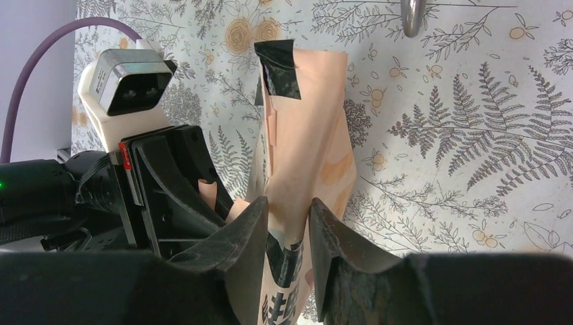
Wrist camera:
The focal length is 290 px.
[request] Check if the surface at [120, 37] is closer to camera than the surface at [403, 45].
[A] Yes
[B] No
[reply] B
[request] How far into the scene is the surface at [194, 116], counting from the camera?
[A] 23.5 cm
[B] 39.8 cm
[C] 13.8 cm
[reply] B
[request] Please tell me the depth of the surface at [478, 233] as seen from the camera.
[A] 45.0 cm
[B] 24.6 cm
[C] 13.4 cm
[D] 82.4 cm
[reply] B
[request] How far away from the viewer does the surface at [100, 41] sit?
[A] 30.4 cm
[B] 48.5 cm
[reply] B
[request] Determine whether the surface at [377, 173] is located at a distance greater than 14 cm from the camera.
[A] Yes
[B] No
[reply] A
[request] Tell me the distance between the camera and the surface at [304, 172].
[A] 43.1 cm
[B] 11.6 cm
[C] 22.3 cm
[reply] B
